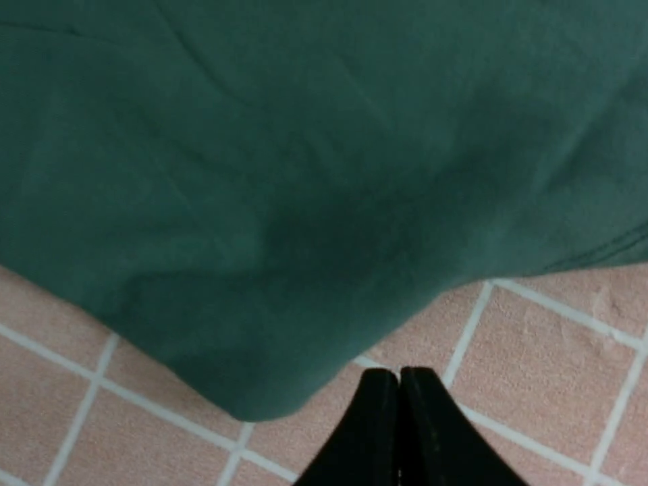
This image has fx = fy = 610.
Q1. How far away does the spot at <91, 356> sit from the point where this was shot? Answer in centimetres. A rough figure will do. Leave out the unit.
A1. 19

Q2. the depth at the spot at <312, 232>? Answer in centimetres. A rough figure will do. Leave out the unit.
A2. 19

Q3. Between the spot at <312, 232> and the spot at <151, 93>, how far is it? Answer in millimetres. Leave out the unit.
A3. 67

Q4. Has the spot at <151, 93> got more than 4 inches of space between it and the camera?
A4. Yep

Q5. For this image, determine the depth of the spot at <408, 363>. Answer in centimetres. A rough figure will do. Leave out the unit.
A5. 18

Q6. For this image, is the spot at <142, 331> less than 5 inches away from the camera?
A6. Nope

